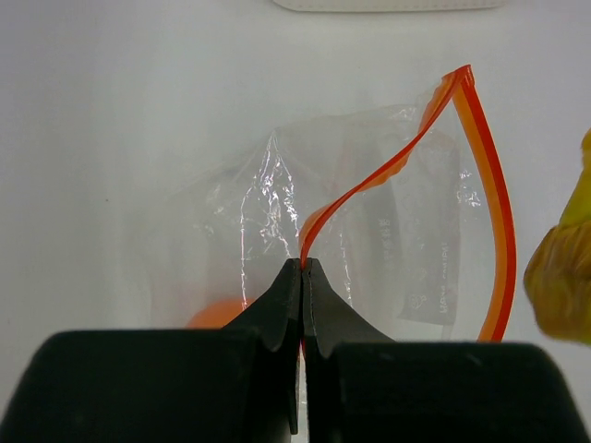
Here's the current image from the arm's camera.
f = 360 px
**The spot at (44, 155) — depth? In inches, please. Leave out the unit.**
12.7

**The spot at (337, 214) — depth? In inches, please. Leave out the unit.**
14.0

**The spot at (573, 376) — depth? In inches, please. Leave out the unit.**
14.2

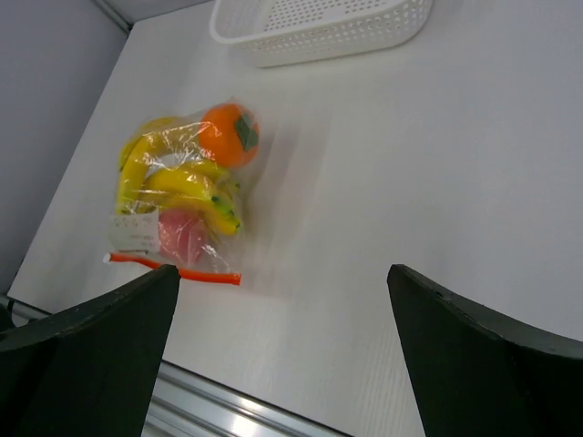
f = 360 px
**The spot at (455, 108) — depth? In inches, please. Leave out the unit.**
16.8

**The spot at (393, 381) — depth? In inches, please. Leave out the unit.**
13.9

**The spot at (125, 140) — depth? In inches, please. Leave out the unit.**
28.3

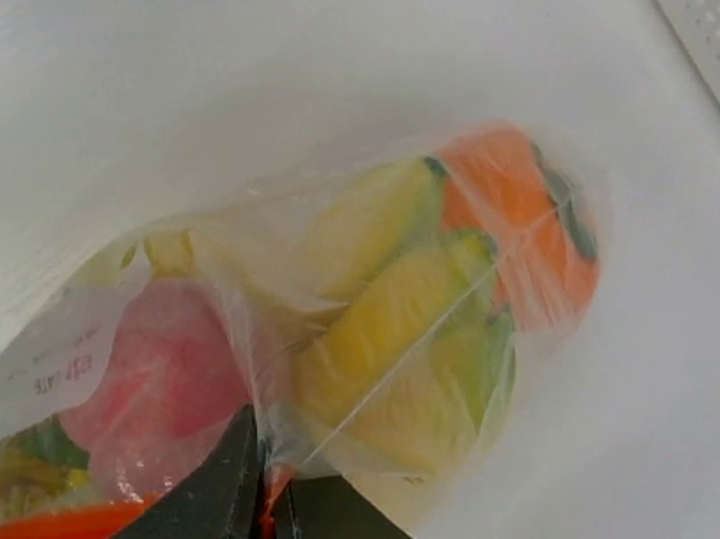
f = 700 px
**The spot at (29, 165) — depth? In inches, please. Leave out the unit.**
13.8

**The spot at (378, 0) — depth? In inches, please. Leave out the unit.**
15.8

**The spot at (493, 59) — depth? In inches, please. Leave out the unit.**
16.4

